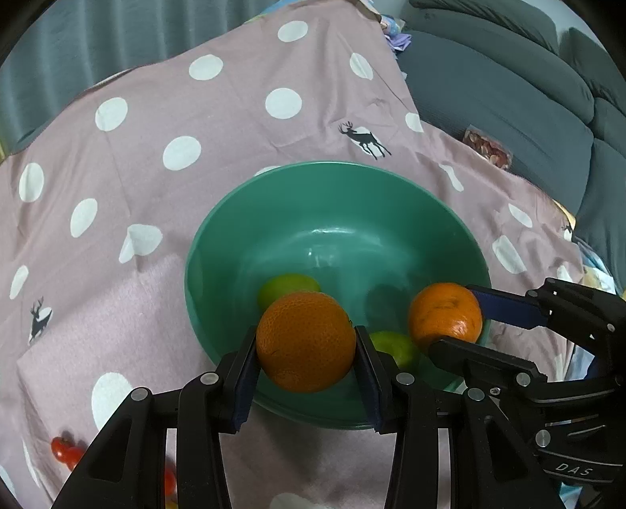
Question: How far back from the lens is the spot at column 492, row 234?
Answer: About 29.8 cm from the camera.

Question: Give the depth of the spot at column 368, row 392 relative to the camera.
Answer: 7.6 cm from the camera.

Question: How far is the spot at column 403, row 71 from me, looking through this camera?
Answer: Approximately 47.9 cm.

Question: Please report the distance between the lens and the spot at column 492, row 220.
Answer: Close to 31.6 cm.

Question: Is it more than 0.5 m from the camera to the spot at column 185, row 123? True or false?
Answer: False

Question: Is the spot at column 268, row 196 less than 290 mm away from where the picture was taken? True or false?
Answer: True

